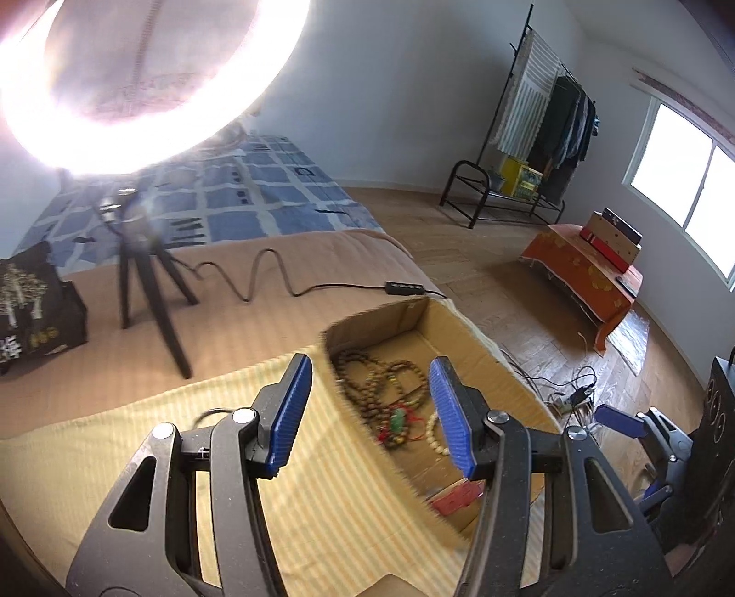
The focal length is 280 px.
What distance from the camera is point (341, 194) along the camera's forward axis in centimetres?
77.6

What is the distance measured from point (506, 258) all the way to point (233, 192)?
56.77 inches

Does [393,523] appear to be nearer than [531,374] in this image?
Yes

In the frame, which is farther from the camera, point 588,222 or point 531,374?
point 588,222

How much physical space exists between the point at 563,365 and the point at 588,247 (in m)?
0.854

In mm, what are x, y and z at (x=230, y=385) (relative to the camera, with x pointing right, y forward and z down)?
(-146, 263, 101)

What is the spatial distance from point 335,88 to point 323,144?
347mm

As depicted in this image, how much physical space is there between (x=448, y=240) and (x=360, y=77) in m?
1.060

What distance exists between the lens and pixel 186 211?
1.731 ft

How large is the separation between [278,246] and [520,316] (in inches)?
41.01

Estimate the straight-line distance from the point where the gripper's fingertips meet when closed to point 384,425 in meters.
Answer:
0.167

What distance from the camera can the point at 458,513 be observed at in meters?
0.203

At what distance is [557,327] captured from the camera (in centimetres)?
111.0

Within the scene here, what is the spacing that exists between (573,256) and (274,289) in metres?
1.499

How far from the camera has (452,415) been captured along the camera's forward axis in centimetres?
8.4

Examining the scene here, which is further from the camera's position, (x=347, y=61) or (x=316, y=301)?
(x=347, y=61)

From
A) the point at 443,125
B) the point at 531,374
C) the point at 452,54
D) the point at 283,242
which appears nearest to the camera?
the point at 283,242

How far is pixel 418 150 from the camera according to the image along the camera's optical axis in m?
1.780

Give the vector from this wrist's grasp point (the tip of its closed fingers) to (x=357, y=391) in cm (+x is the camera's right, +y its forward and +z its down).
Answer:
(-1.1, 15.7, 7.3)

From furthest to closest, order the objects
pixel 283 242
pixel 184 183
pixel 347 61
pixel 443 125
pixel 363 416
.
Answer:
pixel 443 125 > pixel 347 61 > pixel 184 183 > pixel 283 242 > pixel 363 416

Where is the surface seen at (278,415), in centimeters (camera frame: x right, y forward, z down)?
(-2.6, 7.2, 3.6)

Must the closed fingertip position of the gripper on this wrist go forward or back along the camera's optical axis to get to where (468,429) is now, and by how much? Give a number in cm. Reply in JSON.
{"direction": "back", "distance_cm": 5.8}

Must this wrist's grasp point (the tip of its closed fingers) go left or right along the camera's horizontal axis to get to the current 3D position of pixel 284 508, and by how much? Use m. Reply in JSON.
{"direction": "left", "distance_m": 0.073}

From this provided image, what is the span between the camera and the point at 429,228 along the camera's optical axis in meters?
1.532

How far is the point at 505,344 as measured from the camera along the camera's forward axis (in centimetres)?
93.2

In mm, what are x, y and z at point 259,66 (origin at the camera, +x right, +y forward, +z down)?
(-86, 160, -176)

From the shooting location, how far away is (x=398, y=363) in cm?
32.2
